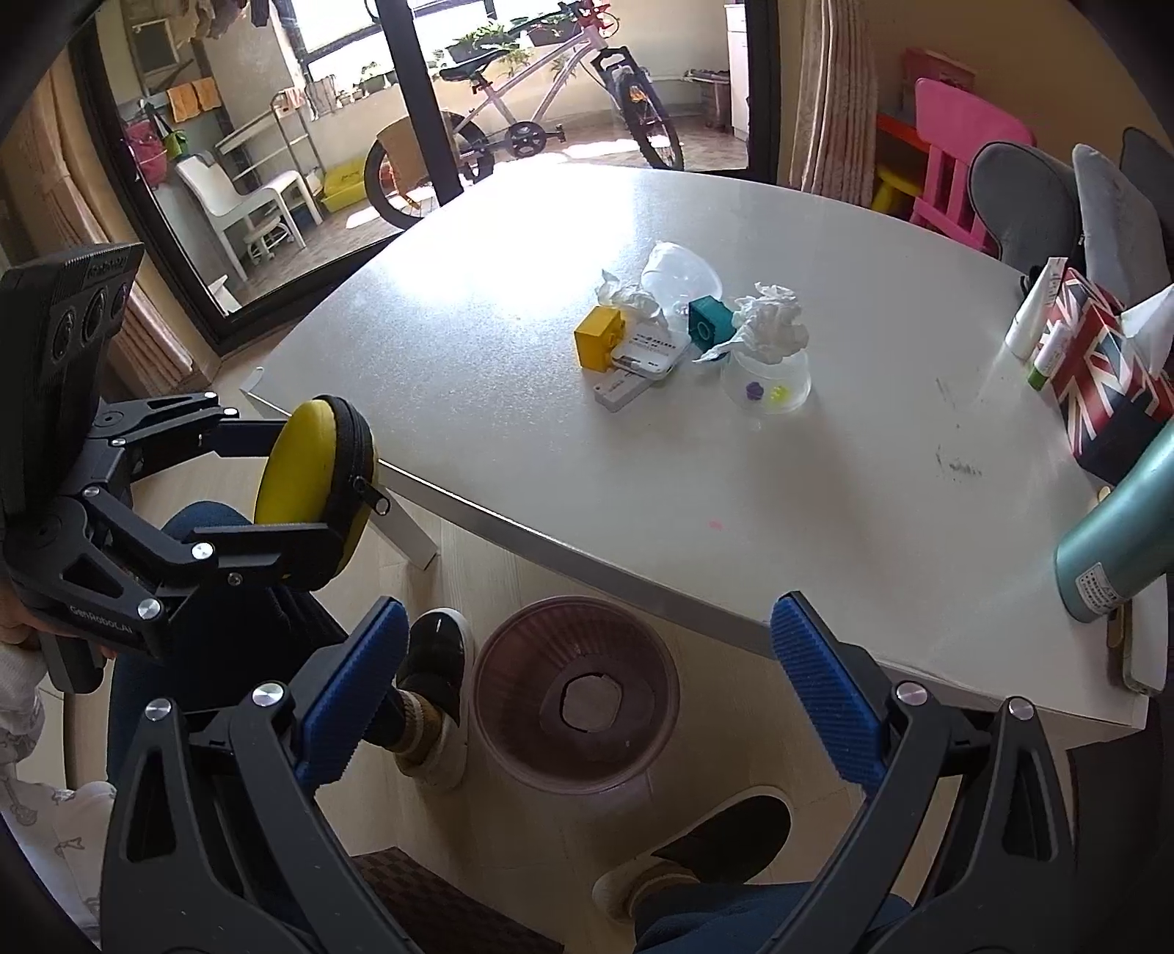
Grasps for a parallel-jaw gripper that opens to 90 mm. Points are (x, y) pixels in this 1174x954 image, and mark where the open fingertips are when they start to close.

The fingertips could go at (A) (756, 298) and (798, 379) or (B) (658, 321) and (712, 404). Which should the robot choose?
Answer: A

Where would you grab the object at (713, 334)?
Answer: [[727, 302], [785, 381]]

